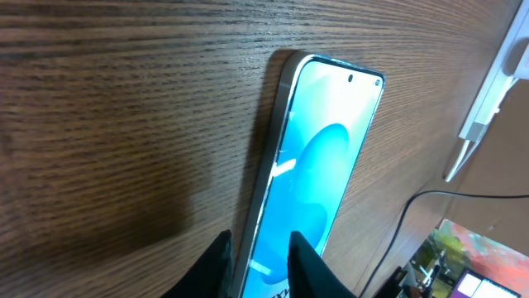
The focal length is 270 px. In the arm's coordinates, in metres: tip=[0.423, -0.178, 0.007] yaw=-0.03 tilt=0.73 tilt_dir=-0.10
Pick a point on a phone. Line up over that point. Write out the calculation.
Phone: at (329, 89)
Where the gripper would land: (228, 213)
Offset right in the image ≈ 0.047 m
Offset up in the image ≈ 0.045 m
Image right, in the arm's axes = (cos(yaw), sin(yaw)) = (cos(-0.03), sin(-0.03)) = (1.000, -0.030)
Image up, in the arm's axes = (-sin(yaw), cos(yaw)) = (0.030, 1.000)
Move = offset right × image right + offset up × image up = 0.047 × (1.000, -0.030) + 0.045 × (0.030, 1.000) = (0.048, 0.044) m
New position = tip + move = (0.423, -0.178) + (0.048, 0.044) = (0.471, -0.134) m
Distance to move = √(0.048² + 0.044²) = 0.065 m
Already lined up (within 0.02 m)? 0.065 ≥ 0.02, so no
